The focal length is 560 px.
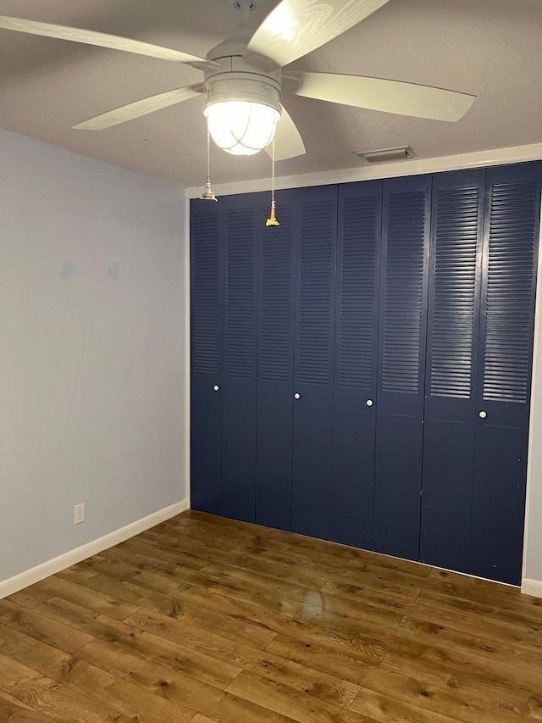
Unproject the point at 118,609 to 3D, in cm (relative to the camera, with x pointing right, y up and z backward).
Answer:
(-74, -121, -275)

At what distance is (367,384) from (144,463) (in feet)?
5.10

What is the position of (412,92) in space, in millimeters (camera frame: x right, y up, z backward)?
(378, 716, -1507)

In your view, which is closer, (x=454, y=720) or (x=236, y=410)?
(x=454, y=720)

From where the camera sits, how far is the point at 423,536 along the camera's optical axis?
3.29m

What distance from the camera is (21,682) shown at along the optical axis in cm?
220

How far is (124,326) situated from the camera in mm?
3516

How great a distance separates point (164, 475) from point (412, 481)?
5.52 feet

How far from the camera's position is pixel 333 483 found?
355cm

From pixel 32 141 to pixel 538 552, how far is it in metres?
3.35

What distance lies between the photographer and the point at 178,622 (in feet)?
8.66

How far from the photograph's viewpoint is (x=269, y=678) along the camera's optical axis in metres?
2.25

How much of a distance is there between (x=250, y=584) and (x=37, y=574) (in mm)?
1132

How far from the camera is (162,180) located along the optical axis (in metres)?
3.73

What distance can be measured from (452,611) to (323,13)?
8.69 feet

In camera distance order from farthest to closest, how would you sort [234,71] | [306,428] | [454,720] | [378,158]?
[306,428]
[378,158]
[454,720]
[234,71]

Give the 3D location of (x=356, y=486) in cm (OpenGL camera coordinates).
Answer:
(52, -77, -348)

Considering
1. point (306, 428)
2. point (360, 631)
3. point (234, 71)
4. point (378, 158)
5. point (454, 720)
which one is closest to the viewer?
point (234, 71)

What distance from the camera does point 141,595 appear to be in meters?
2.89

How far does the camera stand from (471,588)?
3023 mm

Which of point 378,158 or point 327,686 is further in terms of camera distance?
point 378,158

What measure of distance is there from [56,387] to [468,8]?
254 centimetres

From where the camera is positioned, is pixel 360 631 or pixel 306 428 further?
pixel 306 428
